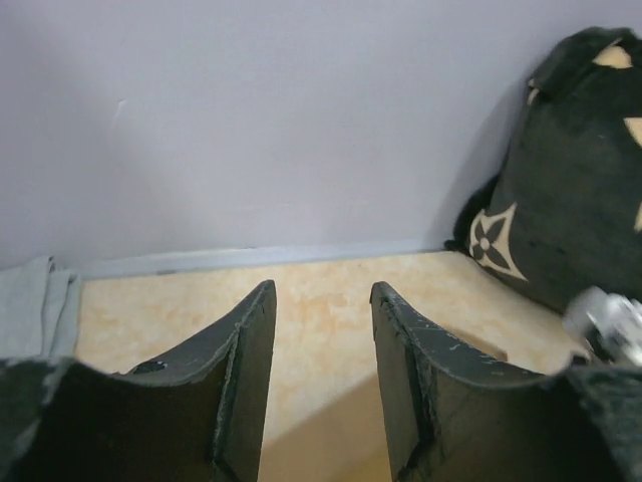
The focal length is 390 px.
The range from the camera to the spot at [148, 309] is 0.546 m.
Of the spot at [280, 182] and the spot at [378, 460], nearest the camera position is the spot at [378, 460].
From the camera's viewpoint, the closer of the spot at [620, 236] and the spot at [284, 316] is the spot at [620, 236].
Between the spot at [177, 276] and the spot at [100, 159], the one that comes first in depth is the spot at [100, 159].
